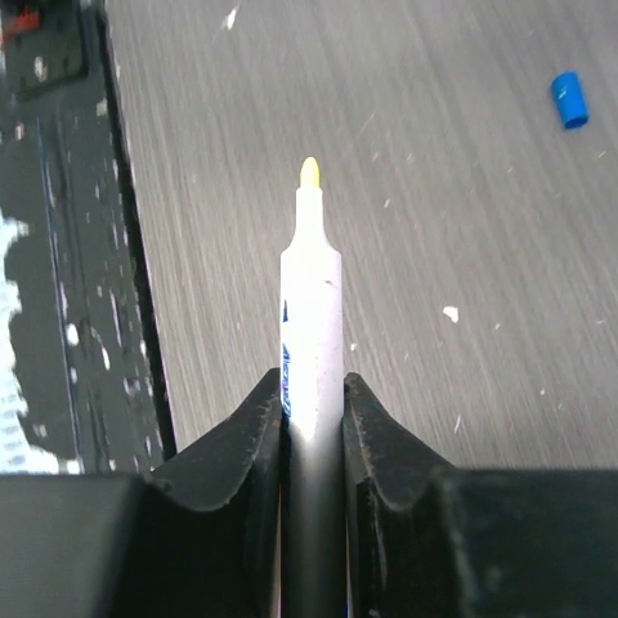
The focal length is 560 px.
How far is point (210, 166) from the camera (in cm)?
39.6
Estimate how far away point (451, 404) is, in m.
0.324
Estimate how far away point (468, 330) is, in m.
0.330
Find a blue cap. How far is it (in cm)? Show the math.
Pixel: (567, 90)
Endpoints: (561, 75), (578, 126)
Size in pixels = √((578 - 561)² + (126 - 75)²) = 54 px
Physical size ≈ 3.3 cm
Depth = focal length × physical size / size in pixels = 560 × 3.3 / 54 = 34.2 cm
